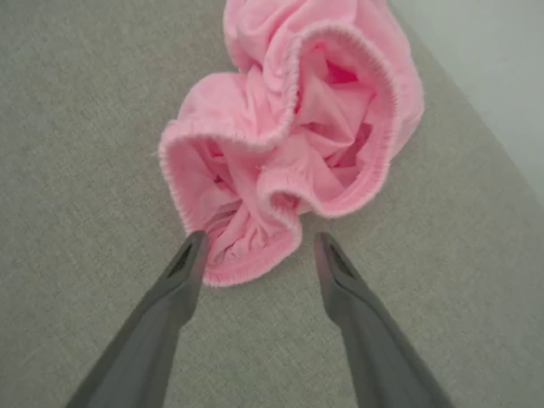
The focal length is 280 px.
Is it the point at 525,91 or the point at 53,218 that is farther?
the point at 525,91

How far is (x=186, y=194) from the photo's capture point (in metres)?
0.152

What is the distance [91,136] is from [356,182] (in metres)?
0.172

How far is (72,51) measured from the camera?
0.599 feet

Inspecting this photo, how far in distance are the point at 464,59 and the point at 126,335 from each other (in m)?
0.477

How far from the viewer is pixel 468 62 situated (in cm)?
36.9

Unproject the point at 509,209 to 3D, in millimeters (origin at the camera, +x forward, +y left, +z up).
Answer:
(264, -222, -5)

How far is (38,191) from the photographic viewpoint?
0.168 metres

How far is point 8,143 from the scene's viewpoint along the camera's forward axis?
0.553 ft

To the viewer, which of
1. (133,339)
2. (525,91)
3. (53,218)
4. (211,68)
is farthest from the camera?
(525,91)

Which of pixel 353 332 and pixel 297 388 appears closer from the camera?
pixel 353 332

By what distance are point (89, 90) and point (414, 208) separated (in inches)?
9.99

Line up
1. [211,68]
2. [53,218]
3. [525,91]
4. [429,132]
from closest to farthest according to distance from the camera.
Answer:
[53,218] → [211,68] → [429,132] → [525,91]

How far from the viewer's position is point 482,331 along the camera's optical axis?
222 mm

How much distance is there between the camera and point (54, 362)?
6.17 inches

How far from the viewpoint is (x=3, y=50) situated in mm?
175

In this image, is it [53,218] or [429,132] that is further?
[429,132]

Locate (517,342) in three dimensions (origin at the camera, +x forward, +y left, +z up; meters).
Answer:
(0.231, -0.203, -0.115)

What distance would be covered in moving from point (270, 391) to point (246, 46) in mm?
207

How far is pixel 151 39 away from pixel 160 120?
6.3cm

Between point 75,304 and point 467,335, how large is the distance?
0.277 m

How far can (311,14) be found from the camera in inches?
5.39

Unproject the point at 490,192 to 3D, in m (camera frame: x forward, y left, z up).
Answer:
(0.261, -0.201, 0.010)
